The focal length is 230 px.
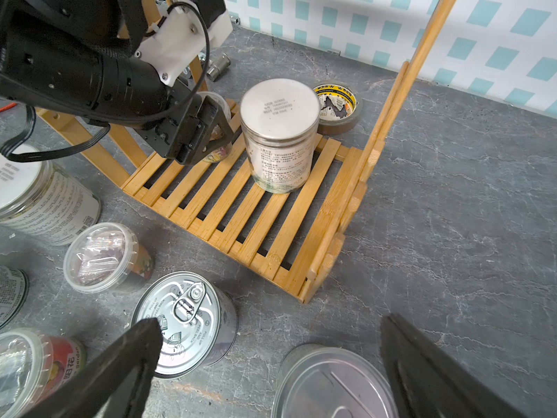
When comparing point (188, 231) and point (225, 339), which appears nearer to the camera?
point (225, 339)

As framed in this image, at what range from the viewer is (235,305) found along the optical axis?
276 mm

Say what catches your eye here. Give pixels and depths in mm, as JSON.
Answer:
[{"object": "tin", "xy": [330, 380], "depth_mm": 148}]

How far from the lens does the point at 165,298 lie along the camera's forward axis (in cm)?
20.3

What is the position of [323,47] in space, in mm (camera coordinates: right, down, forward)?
(101, -339, 519)

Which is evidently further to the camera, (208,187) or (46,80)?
(208,187)

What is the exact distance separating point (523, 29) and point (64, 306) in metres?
0.739

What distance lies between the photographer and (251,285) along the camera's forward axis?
285 millimetres

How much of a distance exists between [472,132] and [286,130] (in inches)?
13.42

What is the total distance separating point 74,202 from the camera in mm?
286

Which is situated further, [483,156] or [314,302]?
[483,156]

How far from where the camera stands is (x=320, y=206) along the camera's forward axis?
12.71 inches

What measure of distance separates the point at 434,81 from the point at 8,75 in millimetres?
602

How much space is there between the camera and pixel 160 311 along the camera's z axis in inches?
7.83

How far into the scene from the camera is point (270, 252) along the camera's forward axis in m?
0.281

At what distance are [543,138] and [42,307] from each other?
0.736 meters

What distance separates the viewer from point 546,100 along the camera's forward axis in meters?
0.416

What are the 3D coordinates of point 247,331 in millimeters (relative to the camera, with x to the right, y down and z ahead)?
(-35, 127, 264)
